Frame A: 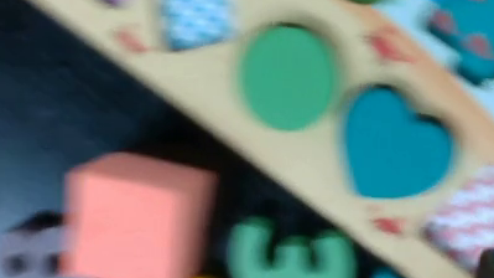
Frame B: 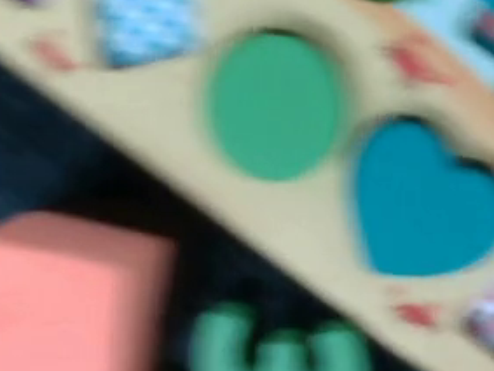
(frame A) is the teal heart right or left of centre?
right
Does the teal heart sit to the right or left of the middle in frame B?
right
